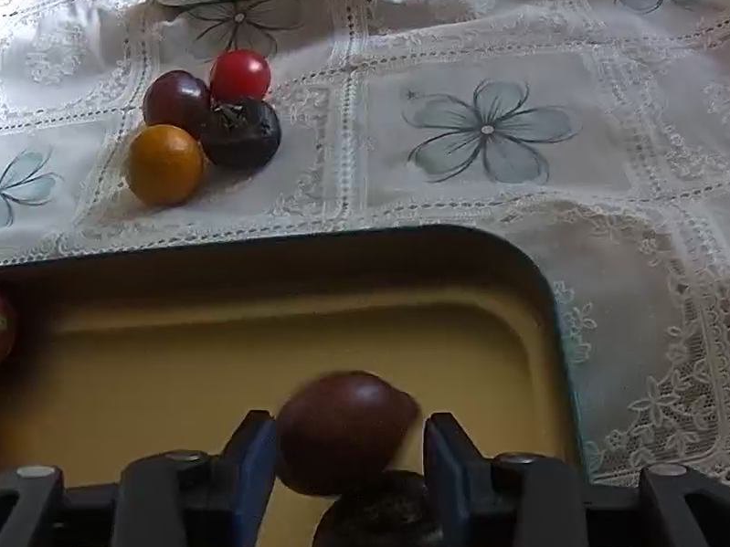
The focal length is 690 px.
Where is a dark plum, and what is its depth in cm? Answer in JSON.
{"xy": [346, 434], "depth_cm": 13.1}
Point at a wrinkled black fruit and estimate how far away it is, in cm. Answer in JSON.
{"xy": [388, 538], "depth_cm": 16.7}
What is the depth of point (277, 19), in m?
0.404
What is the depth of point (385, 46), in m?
0.370
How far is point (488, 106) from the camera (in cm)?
32.5
